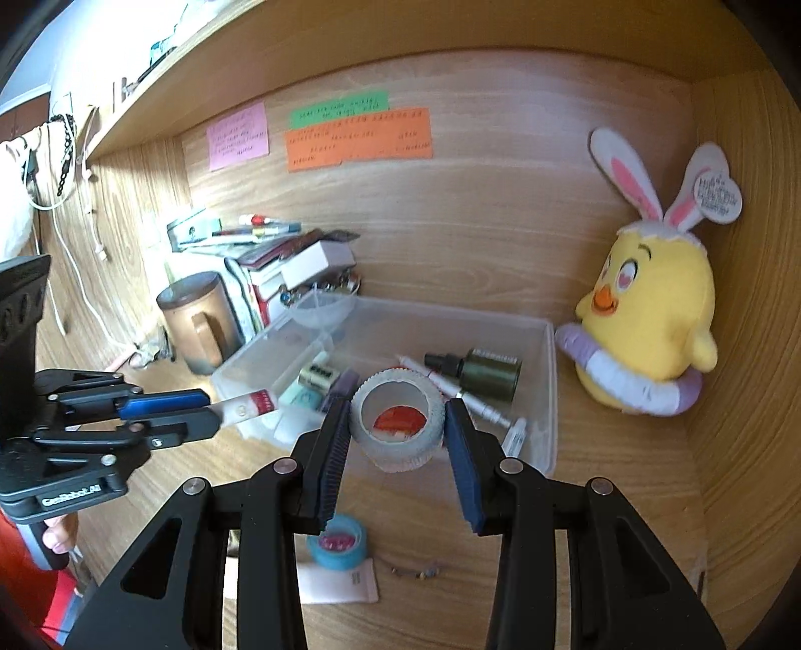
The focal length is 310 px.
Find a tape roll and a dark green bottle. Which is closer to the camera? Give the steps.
Tape roll: at (396, 387), depth ≈ 12.4 cm
Dark green bottle: at (485, 373), depth ≈ 26.5 cm
Depths: 12.4 < 26.5
Answer: tape roll
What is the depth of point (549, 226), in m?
0.30
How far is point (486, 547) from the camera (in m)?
0.17
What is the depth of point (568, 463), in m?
0.21
